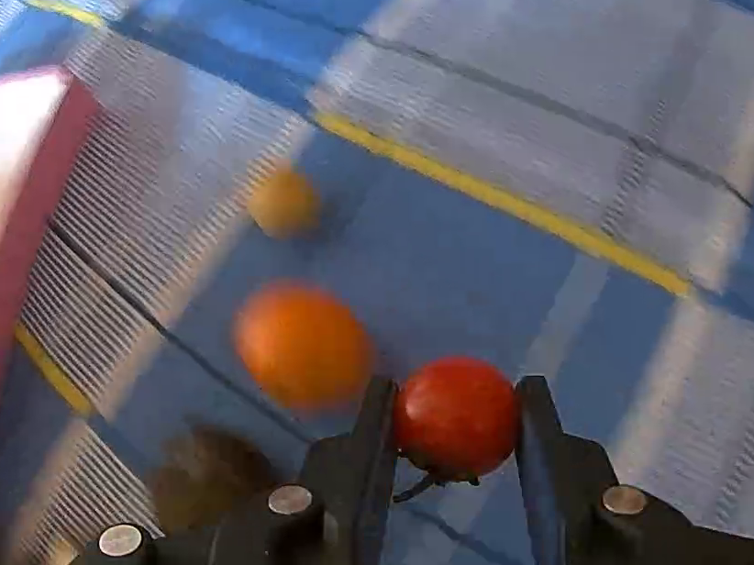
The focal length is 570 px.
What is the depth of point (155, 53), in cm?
26.4
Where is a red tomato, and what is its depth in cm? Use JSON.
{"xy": [456, 415], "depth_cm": 10.7}
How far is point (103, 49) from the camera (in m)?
0.271
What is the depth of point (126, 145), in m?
0.240
